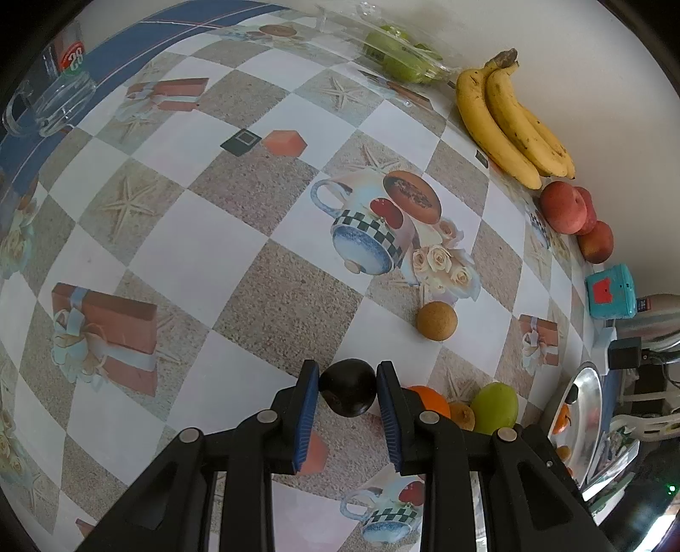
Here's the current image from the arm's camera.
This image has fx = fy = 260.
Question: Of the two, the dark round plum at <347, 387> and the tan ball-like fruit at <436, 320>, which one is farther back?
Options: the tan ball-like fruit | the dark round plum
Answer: the tan ball-like fruit

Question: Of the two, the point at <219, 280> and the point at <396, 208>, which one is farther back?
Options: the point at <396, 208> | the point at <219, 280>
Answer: the point at <396, 208>

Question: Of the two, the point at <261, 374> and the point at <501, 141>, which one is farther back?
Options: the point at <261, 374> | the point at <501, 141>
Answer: the point at <501, 141>

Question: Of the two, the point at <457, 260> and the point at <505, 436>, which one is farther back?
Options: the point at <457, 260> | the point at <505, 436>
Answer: the point at <457, 260>

